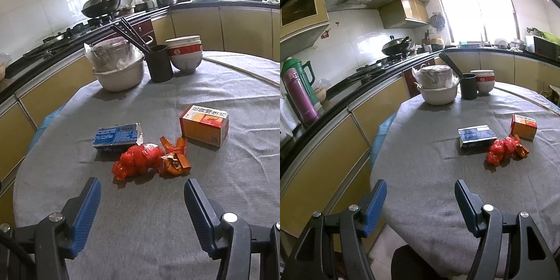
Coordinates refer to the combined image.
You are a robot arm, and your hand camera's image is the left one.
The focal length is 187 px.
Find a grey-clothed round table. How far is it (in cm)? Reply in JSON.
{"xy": [273, 161], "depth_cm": 25.7}
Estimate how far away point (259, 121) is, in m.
0.333
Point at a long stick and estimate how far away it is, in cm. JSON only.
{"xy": [268, 80], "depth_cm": 43.2}
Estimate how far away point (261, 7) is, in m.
0.936
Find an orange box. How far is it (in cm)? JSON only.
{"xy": [204, 124], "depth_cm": 30.8}
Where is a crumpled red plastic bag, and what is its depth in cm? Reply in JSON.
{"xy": [137, 161], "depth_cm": 28.8}
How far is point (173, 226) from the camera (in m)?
0.234
